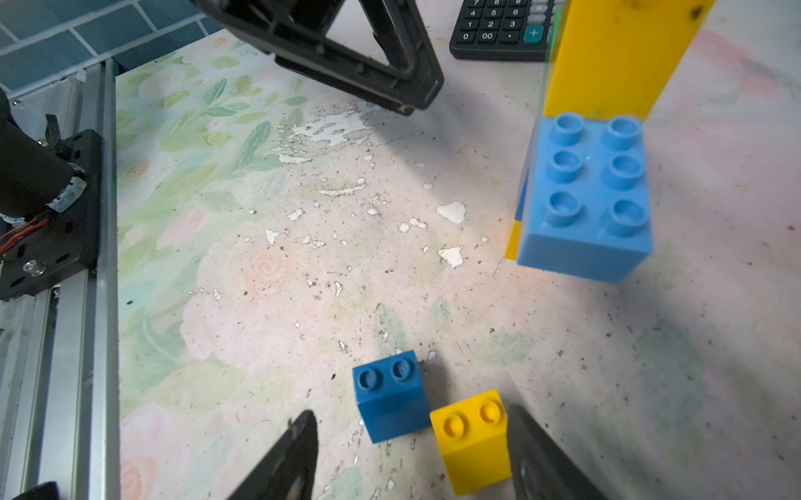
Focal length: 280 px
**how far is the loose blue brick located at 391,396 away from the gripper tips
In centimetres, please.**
It's 3.7 centimetres.

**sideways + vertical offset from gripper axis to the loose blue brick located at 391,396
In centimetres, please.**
The gripper should go 0.7 centimetres left and 2.4 centimetres down.

